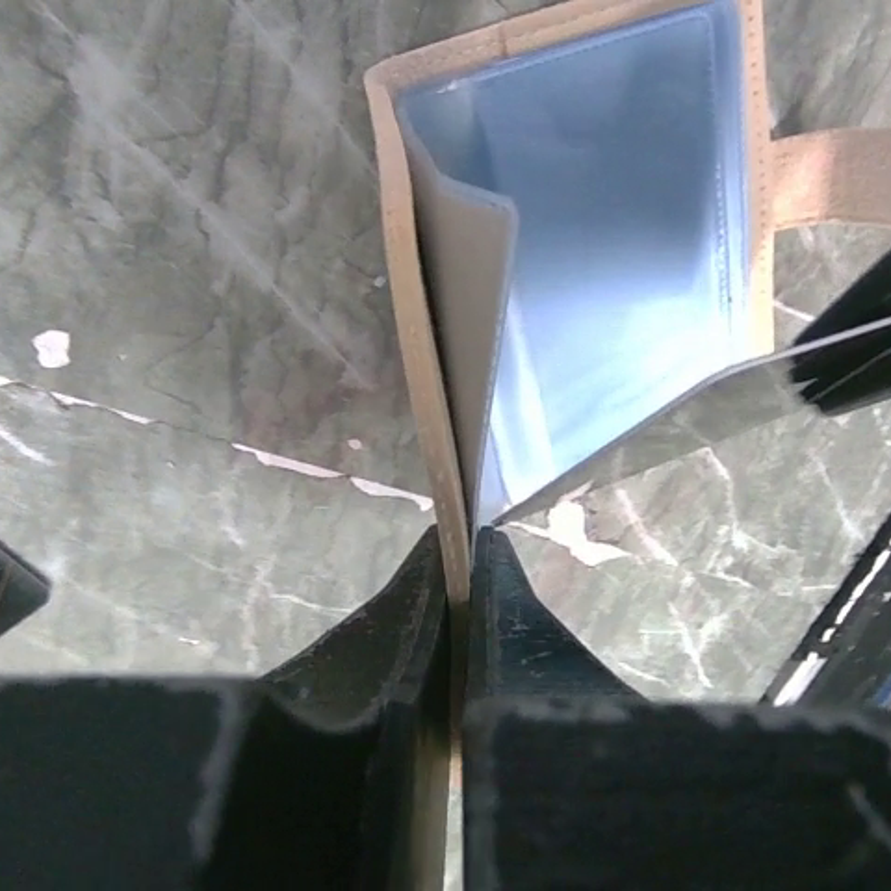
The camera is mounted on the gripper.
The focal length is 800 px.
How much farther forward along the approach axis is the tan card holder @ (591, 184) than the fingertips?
Roughly 7.0 centimeters.
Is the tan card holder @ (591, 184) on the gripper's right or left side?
That's right.
